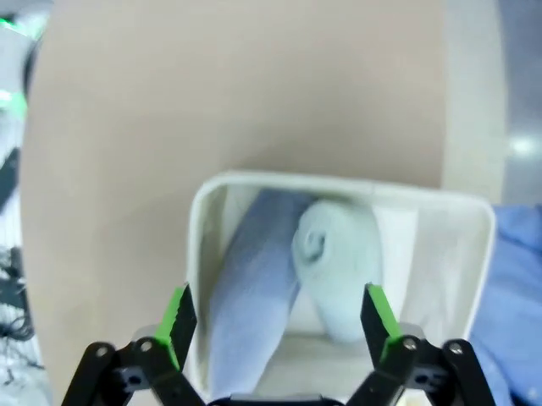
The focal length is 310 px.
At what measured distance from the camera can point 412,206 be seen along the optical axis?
0.371 metres

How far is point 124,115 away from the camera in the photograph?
13.35 inches

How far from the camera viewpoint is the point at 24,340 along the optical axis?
50.5 centimetres

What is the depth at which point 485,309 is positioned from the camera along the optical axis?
0.356 metres

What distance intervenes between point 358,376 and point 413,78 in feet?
1.255

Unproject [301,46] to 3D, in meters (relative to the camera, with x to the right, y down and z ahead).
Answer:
(0.037, -0.203, 0.343)

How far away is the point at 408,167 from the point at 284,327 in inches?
10.17

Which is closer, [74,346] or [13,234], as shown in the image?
[74,346]

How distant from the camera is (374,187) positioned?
0.753ft

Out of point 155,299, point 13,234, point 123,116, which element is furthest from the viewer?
point 13,234

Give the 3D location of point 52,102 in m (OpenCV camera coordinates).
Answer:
(-0.301, -0.148, 0.327)

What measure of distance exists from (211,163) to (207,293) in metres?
0.153

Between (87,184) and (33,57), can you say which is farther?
(33,57)

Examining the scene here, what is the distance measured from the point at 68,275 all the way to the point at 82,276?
0.026 metres

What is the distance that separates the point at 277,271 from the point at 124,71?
12.11 inches

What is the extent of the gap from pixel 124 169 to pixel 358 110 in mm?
300

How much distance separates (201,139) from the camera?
0.351m

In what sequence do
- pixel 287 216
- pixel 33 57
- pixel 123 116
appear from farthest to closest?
1. pixel 33 57
2. pixel 123 116
3. pixel 287 216

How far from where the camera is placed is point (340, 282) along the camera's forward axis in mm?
249

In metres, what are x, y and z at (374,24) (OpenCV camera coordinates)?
(0.139, -0.251, 0.345)

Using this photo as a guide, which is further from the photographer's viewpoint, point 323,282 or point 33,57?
point 33,57

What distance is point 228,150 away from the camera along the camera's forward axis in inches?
13.96

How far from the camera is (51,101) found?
32.6cm
